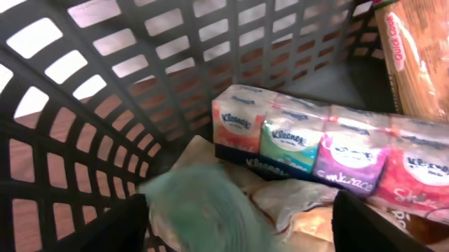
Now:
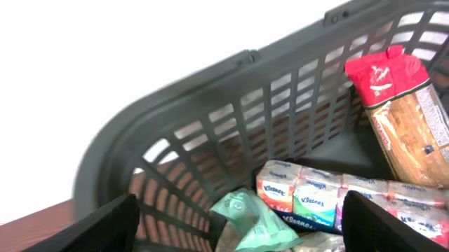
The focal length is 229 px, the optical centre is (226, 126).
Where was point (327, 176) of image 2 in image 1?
[310, 107]
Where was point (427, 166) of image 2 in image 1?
[448, 94]
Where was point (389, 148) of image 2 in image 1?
[400, 68]
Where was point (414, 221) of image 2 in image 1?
[426, 163]
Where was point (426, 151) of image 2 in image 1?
out of view
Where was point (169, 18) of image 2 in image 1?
out of view
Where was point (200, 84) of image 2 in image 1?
out of view
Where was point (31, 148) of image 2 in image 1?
out of view
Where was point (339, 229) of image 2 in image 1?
[320, 174]
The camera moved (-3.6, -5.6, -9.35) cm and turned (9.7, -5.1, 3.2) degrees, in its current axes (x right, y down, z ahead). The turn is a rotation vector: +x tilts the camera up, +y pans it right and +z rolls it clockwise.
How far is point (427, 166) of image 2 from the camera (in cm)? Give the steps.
Same point in image 1: (448, 94)
Lens distortion: small
Corrected for the turn = (448, 94) rotated by (-9.7, 5.1, -3.2) degrees = (486, 118)
Shift in x = 486 − 427 = 59 px
Pixels from centre = 486 − 226 = 260 px
Depth = (focal length × move right − pixels from centre × move ahead) / shift = (229 × (-3.6) − 260 × (-9.35)) / 59 = (-824.4 − (-2431)) / 59 = 1606.6 / 59 = 27.2 cm
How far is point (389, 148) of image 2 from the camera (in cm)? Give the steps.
Same point in image 1: (400, 68)
Lens distortion: small
Corrected for the turn = (400, 68) rotated by (-9.7, 5.1, -3.2) degrees = (425, 95)
Shift in y = 95 − 148 = -53 px
Pixels from centre = 95 − 126 = -31 px
Depth = (focal length × move down − pixels from centre × move ahead) / shift = (229 × (-5.6) − (-31) × (-9.35)) / (-53) = (-1282.4 − 289.85) / (-53) = -1572.25 / (-53) = 29.7 cm
